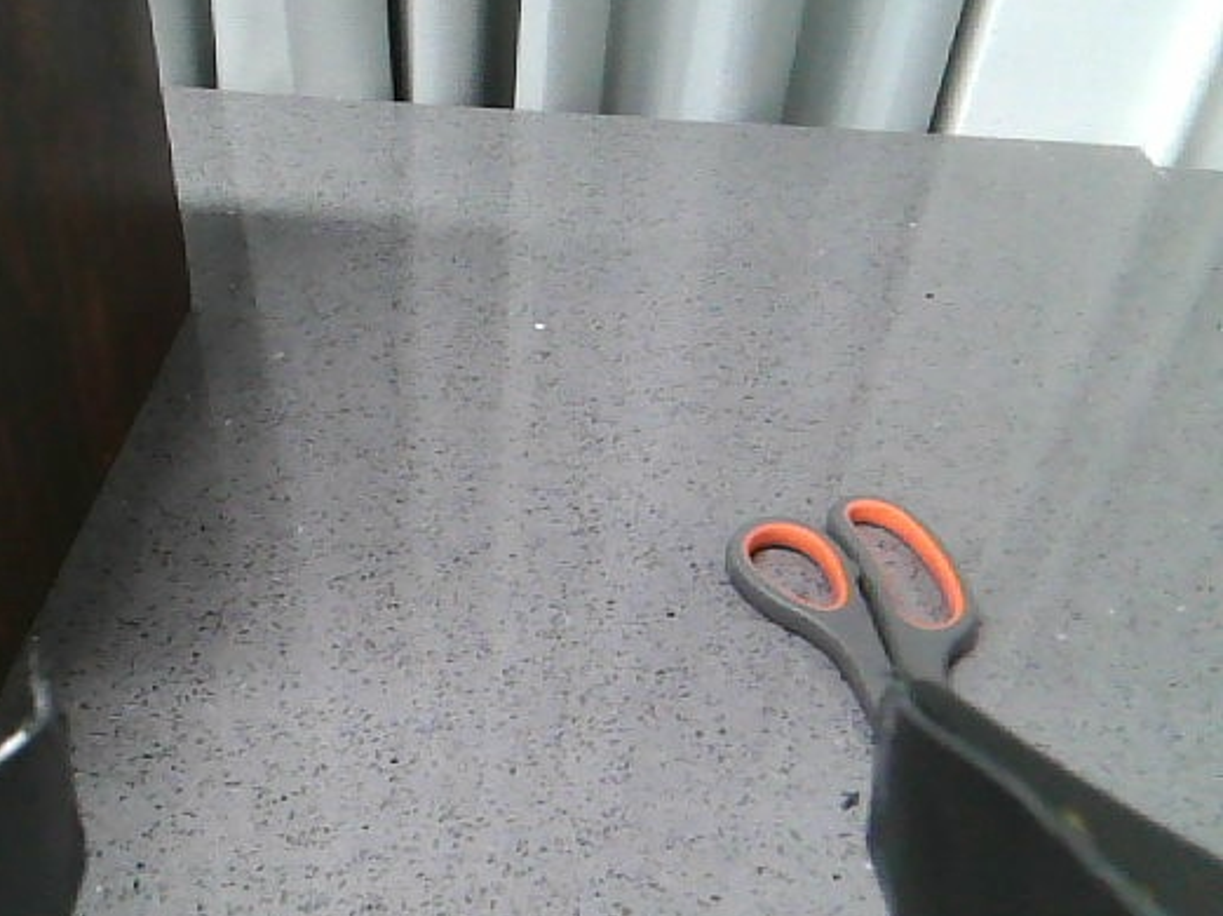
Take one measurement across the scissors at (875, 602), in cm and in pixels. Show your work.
True size ≈ 7.4 cm
Edge pixels: (794, 521), (947, 674)
Size in the image = √((947 - 794)² + (674 - 521)²) = 216 px
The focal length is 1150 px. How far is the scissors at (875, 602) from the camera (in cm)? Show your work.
Distance = focal length · true size / size in the image = 1150 · 7.4 / 216 = 39.4 cm
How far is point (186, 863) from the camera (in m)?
0.31
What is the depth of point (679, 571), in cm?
40.3
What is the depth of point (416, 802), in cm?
32.8
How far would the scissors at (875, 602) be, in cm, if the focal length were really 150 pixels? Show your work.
Distance = focal length · true size / size in the image = 150 · 7.4 / 216 = 5.1 cm
